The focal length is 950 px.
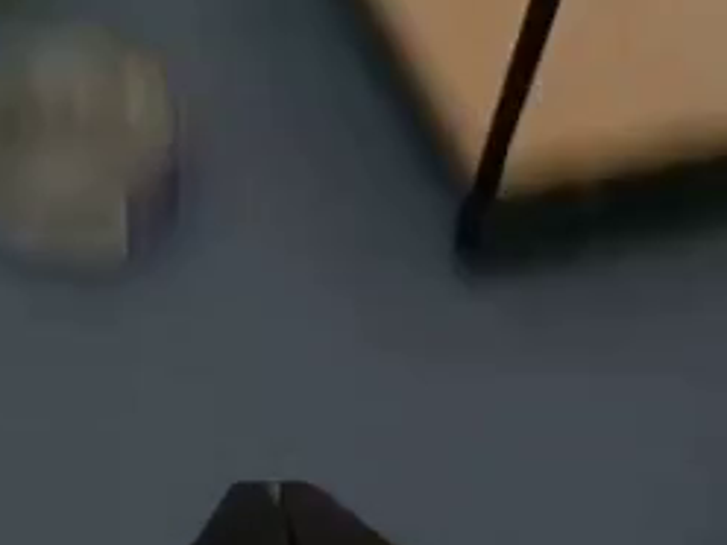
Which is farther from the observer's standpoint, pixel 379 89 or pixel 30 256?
pixel 379 89

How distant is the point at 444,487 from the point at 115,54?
0.187 metres

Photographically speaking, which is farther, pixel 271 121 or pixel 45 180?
pixel 271 121

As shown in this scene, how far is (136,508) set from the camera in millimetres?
263

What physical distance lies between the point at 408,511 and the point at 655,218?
147 mm

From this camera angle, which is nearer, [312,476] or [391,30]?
[312,476]

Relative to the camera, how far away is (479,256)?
337mm

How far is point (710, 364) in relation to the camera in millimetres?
321

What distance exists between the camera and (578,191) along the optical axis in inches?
13.46

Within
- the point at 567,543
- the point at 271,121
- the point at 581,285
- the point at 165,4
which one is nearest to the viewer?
the point at 567,543

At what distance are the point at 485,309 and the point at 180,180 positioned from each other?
116 millimetres

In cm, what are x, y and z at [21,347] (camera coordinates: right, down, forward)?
(-10.9, 2.3, 29.1)

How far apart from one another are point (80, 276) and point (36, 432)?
0.061 metres

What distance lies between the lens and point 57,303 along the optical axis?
303mm

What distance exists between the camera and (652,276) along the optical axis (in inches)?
13.41

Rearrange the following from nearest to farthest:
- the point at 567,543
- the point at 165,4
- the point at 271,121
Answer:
1. the point at 567,543
2. the point at 271,121
3. the point at 165,4

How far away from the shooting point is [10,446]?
0.269 metres

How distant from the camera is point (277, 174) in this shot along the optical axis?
350 millimetres

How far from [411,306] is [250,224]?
0.207ft

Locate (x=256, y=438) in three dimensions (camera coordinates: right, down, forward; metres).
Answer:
(-0.033, 0.050, 0.282)

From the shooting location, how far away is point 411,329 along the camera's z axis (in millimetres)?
315

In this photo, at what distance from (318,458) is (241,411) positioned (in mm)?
27

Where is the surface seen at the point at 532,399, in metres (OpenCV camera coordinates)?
(0.050, 0.040, 0.304)
